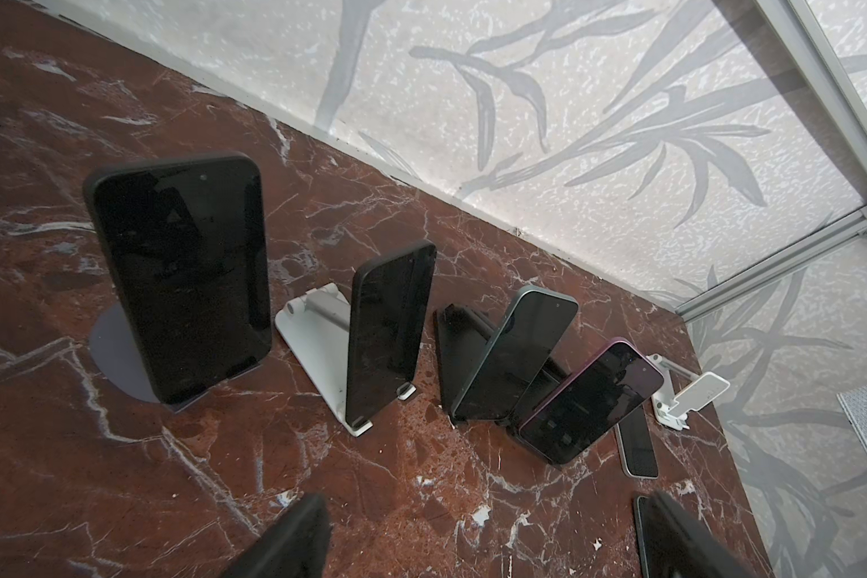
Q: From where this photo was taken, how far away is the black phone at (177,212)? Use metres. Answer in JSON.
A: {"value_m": 0.185}
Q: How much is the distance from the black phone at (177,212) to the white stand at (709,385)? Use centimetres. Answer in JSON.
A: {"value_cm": 64.6}
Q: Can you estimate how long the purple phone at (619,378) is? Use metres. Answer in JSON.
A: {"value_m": 0.149}
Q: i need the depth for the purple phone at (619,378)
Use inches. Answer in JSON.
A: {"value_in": 14.6}
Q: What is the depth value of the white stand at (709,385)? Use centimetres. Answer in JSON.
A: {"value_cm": 57.6}
